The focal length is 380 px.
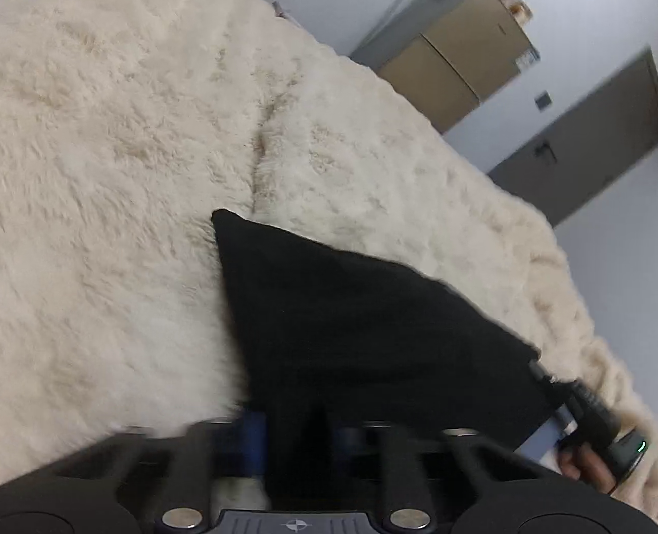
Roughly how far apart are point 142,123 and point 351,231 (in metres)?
0.15

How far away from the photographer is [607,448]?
270mm

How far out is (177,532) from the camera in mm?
46

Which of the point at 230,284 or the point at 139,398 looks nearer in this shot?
the point at 139,398

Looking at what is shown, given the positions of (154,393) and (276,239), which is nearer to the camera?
(154,393)

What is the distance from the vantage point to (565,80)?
1.57 m

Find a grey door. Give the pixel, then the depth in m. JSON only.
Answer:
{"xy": [580, 144], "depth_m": 1.849}

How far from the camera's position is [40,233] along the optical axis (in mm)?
99

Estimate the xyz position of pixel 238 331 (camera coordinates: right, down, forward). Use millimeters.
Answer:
(-35, 25, 145)

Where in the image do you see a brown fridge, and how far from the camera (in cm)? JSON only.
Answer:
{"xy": [457, 52], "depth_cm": 111.8}

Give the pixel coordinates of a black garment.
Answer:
(360, 323)

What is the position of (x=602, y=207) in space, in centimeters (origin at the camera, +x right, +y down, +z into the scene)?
(181.6, -46.2, 205.9)

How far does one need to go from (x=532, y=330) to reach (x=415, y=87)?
3.325ft

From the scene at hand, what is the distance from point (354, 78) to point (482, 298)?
463mm

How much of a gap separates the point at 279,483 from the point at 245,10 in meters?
0.61

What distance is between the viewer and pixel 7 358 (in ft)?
0.24

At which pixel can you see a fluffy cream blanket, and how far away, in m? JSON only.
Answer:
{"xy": [79, 159], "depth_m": 0.126}

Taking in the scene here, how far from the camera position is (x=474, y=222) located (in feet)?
2.01

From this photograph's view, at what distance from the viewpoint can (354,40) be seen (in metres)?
1.40

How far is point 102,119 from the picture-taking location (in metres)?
0.15

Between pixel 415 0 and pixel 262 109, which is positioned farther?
pixel 415 0
